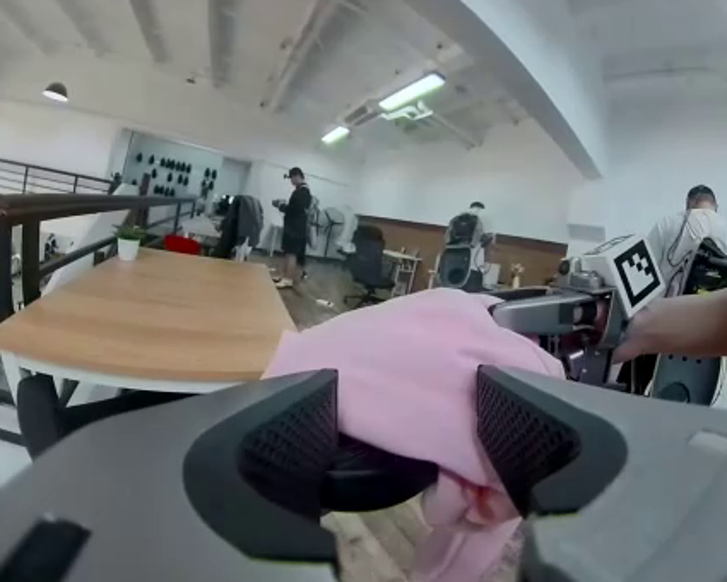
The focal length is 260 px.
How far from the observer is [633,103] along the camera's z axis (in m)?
1.335

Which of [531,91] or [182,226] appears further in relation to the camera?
[182,226]

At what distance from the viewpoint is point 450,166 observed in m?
3.787

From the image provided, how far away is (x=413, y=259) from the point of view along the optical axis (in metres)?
4.570

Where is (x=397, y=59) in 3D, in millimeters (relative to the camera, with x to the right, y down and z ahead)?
(323, -3007, 2546)

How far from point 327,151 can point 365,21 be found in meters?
3.508

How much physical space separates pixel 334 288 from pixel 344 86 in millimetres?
3456

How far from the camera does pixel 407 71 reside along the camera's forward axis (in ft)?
8.862

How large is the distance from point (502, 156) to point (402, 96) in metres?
1.655

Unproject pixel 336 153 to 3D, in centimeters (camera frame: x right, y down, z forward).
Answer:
(-71.5, -308.0, 539.9)

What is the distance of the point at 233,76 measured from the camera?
13.186ft

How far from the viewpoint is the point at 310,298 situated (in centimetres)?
373.8

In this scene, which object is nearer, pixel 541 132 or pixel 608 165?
pixel 608 165

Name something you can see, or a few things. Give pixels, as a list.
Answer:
- pink garment (399, 374)

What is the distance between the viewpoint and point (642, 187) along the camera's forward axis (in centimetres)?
149.5

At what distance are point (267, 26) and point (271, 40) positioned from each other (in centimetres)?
31.3

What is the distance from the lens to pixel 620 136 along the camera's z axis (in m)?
1.554

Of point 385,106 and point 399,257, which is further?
point 399,257
